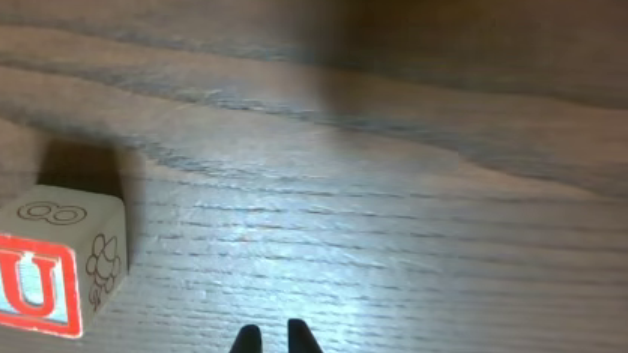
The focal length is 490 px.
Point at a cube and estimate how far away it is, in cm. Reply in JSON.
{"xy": [50, 242], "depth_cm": 12.3}
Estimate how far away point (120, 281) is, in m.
0.152
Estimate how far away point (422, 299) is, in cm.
14.3
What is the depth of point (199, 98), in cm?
13.1
